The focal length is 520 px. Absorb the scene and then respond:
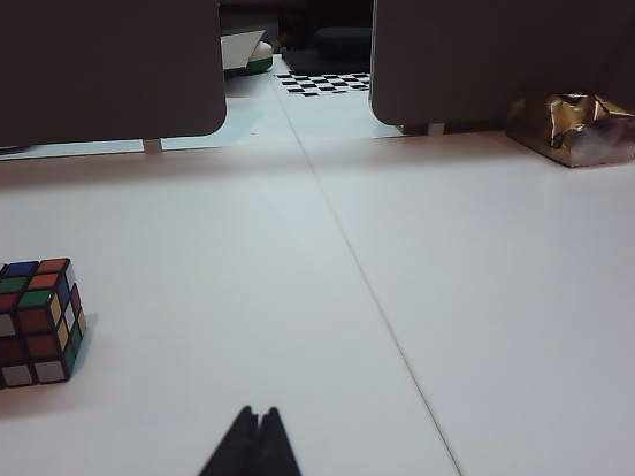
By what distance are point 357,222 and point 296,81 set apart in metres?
0.656

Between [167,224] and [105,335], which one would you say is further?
[167,224]

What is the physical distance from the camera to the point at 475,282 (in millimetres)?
427

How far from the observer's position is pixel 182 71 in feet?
2.121

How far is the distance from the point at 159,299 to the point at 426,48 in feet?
1.606

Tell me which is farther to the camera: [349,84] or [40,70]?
[349,84]

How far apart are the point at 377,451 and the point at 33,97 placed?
585 millimetres

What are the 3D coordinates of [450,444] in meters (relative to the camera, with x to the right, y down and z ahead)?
(0.072, 0.112, 0.288)

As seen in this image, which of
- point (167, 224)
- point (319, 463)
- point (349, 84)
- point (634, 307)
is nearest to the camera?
point (319, 463)

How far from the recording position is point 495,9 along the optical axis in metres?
0.672

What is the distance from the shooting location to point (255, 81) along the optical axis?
1.092 metres

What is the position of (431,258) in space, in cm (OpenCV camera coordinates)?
(10.0, 1.8, 46.0)

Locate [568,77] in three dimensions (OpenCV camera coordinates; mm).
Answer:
(353, -225, 738)

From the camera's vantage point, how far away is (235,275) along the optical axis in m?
0.435

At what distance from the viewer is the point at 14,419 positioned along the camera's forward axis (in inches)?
11.89

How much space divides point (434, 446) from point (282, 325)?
0.135m

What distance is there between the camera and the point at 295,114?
86.9cm

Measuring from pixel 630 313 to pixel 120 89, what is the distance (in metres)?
0.589

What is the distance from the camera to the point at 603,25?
703 mm

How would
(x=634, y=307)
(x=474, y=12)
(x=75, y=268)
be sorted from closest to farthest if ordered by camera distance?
1. (x=634, y=307)
2. (x=75, y=268)
3. (x=474, y=12)

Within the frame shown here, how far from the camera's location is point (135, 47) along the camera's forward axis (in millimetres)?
621

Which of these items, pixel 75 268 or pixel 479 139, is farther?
pixel 479 139

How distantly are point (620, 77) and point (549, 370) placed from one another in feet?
1.929
